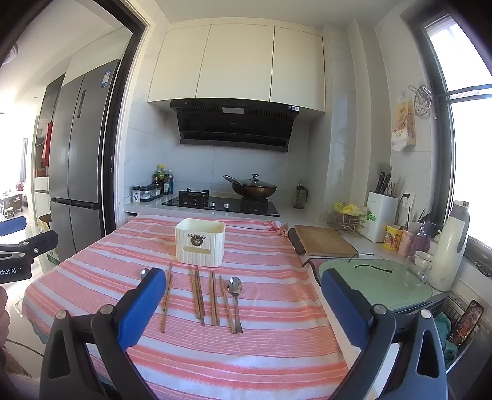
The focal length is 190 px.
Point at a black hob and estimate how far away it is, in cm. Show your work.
Location: (187, 199)
Edge pixels: (176, 197), (275, 207)
Apparent size = sqrt((275 - 176)^2 + (207 - 197)^2) = 100 px
Real size ≈ 71.7 cm
Distance = focal length * real size / apparent size = 190 * 71.7 / 100 = 136.2 cm
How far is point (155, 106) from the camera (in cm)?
121.9
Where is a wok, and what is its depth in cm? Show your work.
Location: (251, 188)
Edge pixels: (232, 187), (276, 185)
Apparent size = sqrt((276 - 232)^2 + (187 - 185)^2) = 44 px
Real size ≈ 30.0 cm
Distance = focal length * real size / apparent size = 190 * 30.0 / 44 = 129.5 cm
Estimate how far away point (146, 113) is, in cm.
112.3
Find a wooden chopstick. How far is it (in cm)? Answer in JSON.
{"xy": [231, 322], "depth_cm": 38.1}
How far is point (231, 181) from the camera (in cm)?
109.0
